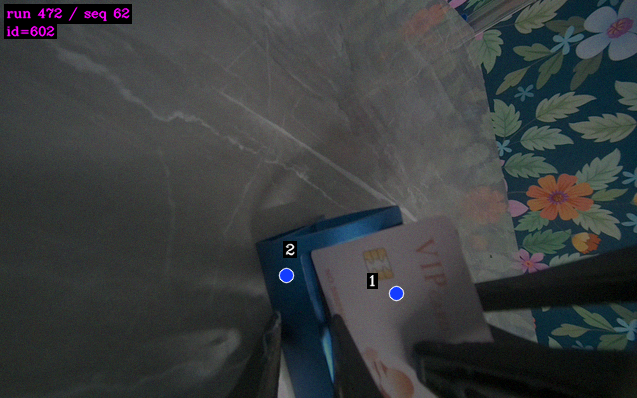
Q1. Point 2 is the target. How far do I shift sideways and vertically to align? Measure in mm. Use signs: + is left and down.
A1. (9, -25)

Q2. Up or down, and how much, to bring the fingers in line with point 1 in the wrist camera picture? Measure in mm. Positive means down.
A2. -28

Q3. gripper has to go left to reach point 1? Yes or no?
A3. No.

